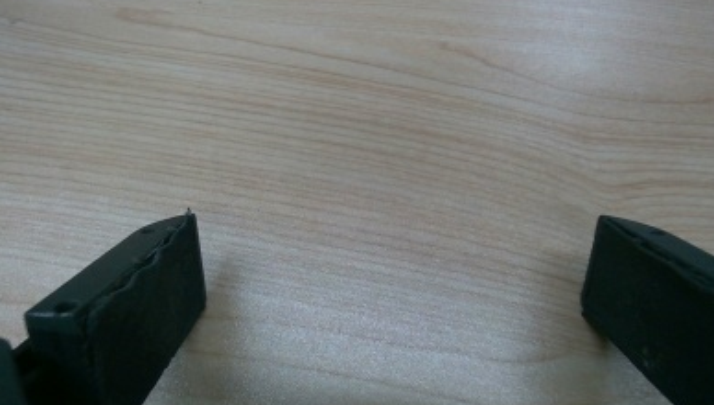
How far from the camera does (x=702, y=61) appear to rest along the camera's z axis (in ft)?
0.44

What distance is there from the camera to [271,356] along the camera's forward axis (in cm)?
9.1

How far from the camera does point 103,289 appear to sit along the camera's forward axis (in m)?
0.06

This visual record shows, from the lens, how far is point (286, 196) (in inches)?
4.33

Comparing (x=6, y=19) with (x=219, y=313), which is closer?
(x=219, y=313)

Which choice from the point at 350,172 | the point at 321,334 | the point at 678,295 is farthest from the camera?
the point at 350,172

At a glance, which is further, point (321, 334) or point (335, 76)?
point (335, 76)

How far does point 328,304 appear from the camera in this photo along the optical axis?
0.10 m

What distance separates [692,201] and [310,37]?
4.97 inches

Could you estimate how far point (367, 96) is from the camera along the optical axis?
12.6cm

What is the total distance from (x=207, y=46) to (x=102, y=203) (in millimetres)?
63

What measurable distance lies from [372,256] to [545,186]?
0.173ft

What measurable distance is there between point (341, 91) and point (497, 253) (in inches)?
2.68

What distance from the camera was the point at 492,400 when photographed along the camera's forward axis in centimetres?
8.7

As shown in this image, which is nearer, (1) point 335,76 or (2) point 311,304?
(2) point 311,304

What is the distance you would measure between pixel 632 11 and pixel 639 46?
0.71 inches

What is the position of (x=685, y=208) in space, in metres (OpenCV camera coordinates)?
(0.090, 0.002, 0.108)

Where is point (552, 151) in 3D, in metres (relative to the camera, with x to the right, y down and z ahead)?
(0.057, -0.015, 0.117)

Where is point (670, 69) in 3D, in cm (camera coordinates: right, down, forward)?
(10.4, -4.4, 13.2)

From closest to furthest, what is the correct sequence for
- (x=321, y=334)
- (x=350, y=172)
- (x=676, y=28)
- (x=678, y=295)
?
(x=678, y=295) < (x=321, y=334) < (x=350, y=172) < (x=676, y=28)

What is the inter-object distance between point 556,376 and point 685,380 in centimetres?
2.9

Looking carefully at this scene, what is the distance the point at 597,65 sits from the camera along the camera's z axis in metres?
0.13

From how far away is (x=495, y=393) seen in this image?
0.288 ft
